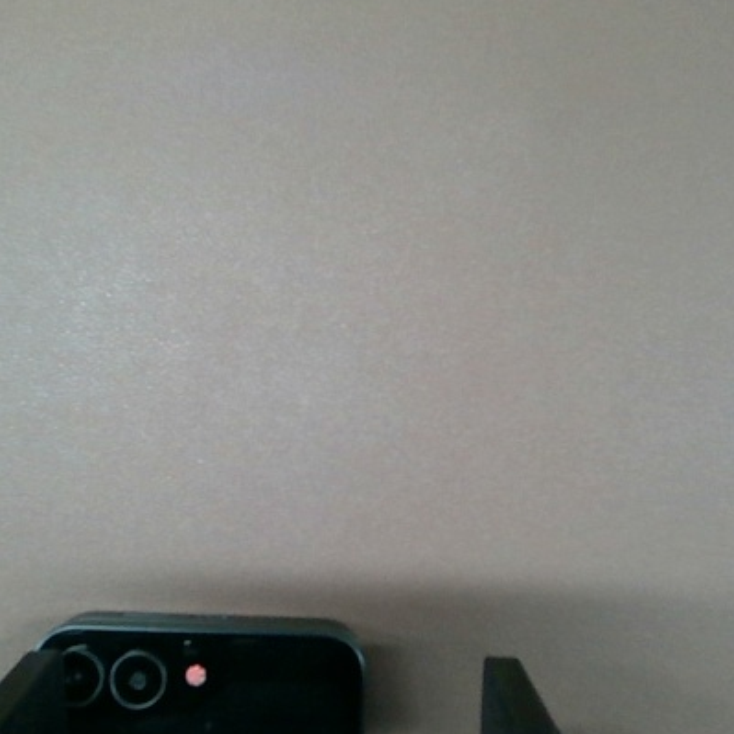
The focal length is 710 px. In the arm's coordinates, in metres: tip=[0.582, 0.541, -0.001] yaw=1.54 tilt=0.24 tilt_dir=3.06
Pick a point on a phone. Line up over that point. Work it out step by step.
Phone: at (217, 725)
Spot straight below the gripper: (279, 674)
Offset right in the image ≈ -0.013 m
Offset up in the image ≈ -0.006 m
Image right, in the arm's axes = (cos(yaw), sin(yaw)) = (cos(1.54), sin(1.54)) = (0.031, 1.000)
Image up, in the arm's axes = (-sin(yaw), cos(yaw)) = (-1.000, 0.031)
Move = offset right × image right + offset up × image up = -0.013 × (0.031, 1.000) + (-0.006) × (-1.000, 0.031) = (0.006, -0.013) m
Goal = tip + move = (0.582, 0.541) + (0.006, -0.013) = (0.588, 0.528) m
Length of the move = √(0.006² + (-0.013)²) = 0.014 m
Lined up before moving (within 0.02 m)? 0.014 < 0.02, so yes
